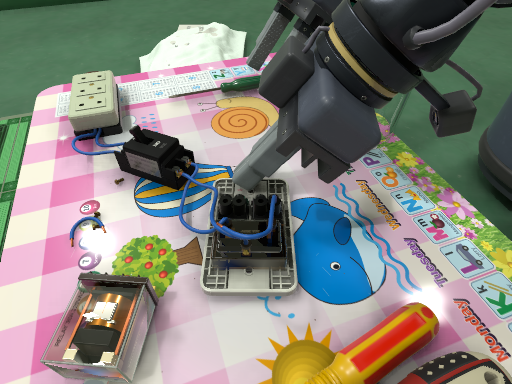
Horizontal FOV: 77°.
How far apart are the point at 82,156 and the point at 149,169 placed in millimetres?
95

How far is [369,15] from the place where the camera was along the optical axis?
174 mm

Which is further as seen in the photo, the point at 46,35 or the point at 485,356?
the point at 46,35

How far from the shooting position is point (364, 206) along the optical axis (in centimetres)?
29.7

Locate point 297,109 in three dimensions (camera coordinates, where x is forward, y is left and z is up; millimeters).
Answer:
(207, -27, 53)

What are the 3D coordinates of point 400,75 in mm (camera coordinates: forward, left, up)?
(182, -81, 66)

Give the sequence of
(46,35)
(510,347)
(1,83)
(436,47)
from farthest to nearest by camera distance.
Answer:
(46,35)
(1,83)
(510,347)
(436,47)

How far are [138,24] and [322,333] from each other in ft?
4.683

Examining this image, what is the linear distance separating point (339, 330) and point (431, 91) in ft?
0.572

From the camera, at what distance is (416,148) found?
0.757 meters

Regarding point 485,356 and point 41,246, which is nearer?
point 485,356

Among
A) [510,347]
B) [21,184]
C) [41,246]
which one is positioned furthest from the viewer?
[21,184]

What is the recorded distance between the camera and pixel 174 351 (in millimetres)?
210

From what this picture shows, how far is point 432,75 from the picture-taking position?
100.9 cm

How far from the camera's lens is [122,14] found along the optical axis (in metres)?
1.384

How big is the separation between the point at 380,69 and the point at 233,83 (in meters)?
0.277

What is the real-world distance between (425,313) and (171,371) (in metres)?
0.164

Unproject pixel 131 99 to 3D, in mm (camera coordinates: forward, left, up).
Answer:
(426, 164, 122)

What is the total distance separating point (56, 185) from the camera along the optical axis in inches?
12.40

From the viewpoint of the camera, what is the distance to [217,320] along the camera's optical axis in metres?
0.224

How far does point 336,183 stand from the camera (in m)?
0.318

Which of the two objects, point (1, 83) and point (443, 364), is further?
point (1, 83)

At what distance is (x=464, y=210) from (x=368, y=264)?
11.6cm
